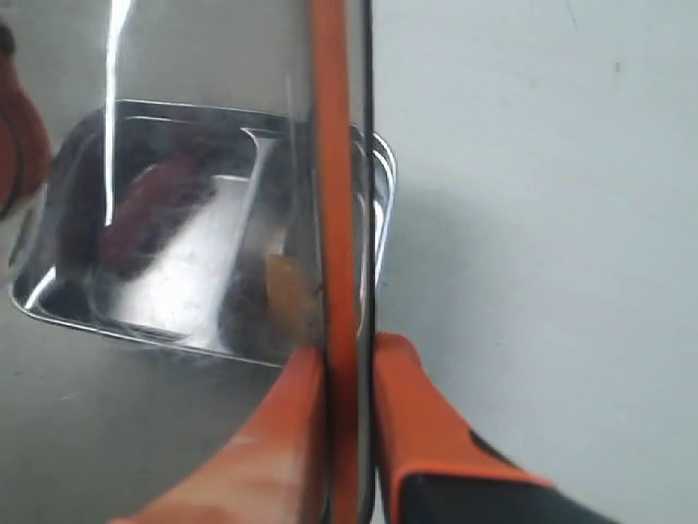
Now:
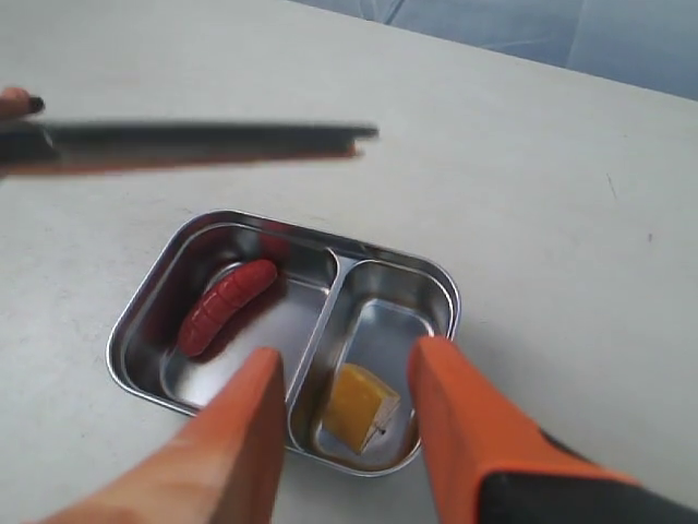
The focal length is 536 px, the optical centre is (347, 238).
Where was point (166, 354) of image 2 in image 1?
[90, 276]
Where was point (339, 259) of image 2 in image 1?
[258, 140]
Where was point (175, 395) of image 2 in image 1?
[108, 319]
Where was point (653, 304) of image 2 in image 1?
[624, 139]
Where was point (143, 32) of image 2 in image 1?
out of view
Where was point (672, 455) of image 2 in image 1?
[650, 299]
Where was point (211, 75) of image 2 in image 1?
out of view
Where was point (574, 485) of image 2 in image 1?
on the gripper
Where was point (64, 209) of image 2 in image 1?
out of view
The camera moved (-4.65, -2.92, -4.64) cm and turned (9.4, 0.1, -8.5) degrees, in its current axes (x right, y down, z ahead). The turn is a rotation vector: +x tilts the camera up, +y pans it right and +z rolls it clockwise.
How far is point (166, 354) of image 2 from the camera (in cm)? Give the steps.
Same point in image 1: (90, 276)
Lens distortion: small
With the camera's turn undone = (90, 276) rotated by (-9.4, -0.1, 8.5) degrees = (74, 326)
Shift in x = 74 - 166 = -92 px
Pixels from centre = 74 - 347 = -273 px
Depth = (focal length * move right - pixels from centre * move ahead) / shift = (536 * (-4.65) - (-273) * (-4.64)) / (-92) = (-2492.4 - 1266.72) / (-92) = -3759.12 / (-92) = 40.9 cm
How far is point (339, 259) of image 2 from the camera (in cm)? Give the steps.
Same point in image 1: (258, 140)
Lens distortion: small
With the camera's turn undone = (258, 140) rotated by (-9.4, -0.1, 8.5) degrees = (267, 217)
Shift in x = 267 - 339 = -72 px
Pixels from centre = 267 - 347 = -80 px
Depth = (focal length * move right - pixels from centre * move ahead) / shift = (536 * (-4.65) - (-80) * (-4.64)) / (-72) = (-2492.4 - 371.2) / (-72) = -2863.6 / (-72) = 39.8 cm
